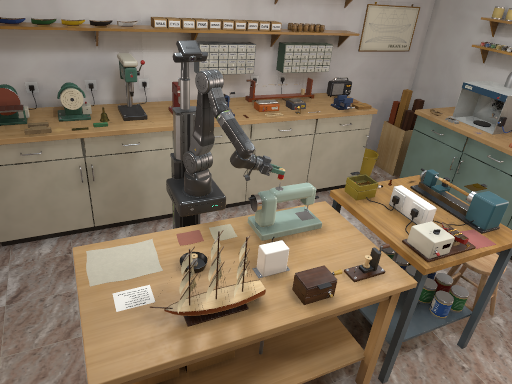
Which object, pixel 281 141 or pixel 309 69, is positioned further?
pixel 309 69

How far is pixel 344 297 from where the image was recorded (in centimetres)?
168.7

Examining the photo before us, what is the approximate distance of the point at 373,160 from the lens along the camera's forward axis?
4.38 m

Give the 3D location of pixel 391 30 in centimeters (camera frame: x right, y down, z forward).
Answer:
(142.3, -169.6, 418.4)

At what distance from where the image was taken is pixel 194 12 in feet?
10.75

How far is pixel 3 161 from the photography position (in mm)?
2644

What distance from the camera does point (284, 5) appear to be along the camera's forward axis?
140.69 inches

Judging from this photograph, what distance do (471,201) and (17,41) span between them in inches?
124.47

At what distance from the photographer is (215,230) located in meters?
2.04

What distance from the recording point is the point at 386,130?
4.59m

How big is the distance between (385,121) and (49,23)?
3468 mm

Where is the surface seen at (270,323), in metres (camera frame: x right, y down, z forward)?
(0.056, 0.505, 1.530)

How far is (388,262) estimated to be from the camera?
6.303ft

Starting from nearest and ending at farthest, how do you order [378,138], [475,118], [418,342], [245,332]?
1. [245,332]
2. [418,342]
3. [475,118]
4. [378,138]

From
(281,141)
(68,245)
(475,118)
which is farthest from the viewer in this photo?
(475,118)

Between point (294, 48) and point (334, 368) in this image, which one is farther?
point (294, 48)

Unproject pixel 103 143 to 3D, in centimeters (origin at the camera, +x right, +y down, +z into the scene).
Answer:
(-109.8, -34.9, 286.9)

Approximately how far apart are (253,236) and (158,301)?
2.007 ft

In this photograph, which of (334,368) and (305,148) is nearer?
(334,368)

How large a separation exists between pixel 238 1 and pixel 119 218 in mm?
2072

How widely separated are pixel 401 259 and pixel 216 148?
1.66 m

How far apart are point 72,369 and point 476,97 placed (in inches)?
155.35

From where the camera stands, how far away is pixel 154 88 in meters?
3.43
